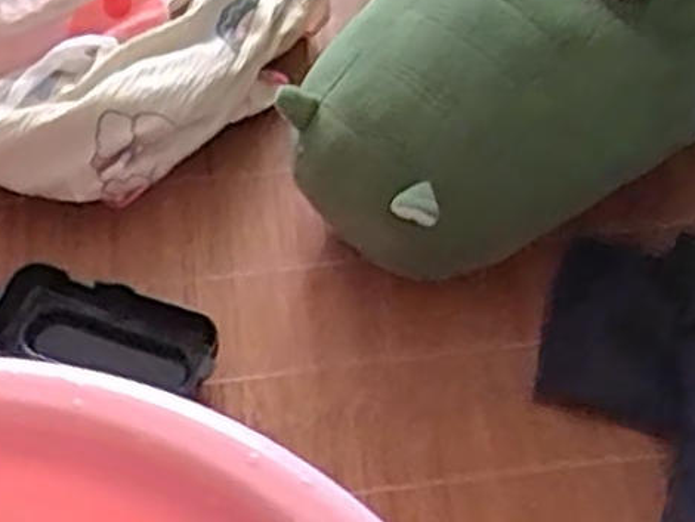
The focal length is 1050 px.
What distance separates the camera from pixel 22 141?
0.509m

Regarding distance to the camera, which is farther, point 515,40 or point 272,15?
point 272,15

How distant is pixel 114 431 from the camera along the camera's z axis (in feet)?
1.025

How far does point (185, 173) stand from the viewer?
55.4cm

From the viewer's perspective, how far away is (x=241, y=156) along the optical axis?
0.558m

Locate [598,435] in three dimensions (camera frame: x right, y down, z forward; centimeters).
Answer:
(11.0, 7.7, 46.4)

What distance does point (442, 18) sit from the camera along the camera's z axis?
0.488 meters

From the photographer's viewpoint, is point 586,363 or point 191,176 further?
point 191,176

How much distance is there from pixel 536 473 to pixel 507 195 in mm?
125

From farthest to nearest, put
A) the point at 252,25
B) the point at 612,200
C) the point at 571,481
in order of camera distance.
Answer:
the point at 252,25, the point at 612,200, the point at 571,481

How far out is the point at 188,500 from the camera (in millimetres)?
314

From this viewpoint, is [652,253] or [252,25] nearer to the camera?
[652,253]

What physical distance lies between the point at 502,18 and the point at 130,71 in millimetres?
191

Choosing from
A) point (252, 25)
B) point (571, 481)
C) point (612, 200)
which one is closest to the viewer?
point (571, 481)

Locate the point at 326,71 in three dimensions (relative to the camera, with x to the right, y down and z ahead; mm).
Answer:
(-10, -88, 488)

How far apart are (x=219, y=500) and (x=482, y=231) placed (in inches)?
8.54

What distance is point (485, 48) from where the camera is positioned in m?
0.476

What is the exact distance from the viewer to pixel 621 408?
18.17 inches

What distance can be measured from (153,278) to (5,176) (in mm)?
88

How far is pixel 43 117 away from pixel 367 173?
0.167 meters

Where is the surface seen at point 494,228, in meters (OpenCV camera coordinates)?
(0.067, -0.015, 0.481)

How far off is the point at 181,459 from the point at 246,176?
26.1 centimetres

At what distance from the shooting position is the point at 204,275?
528 millimetres
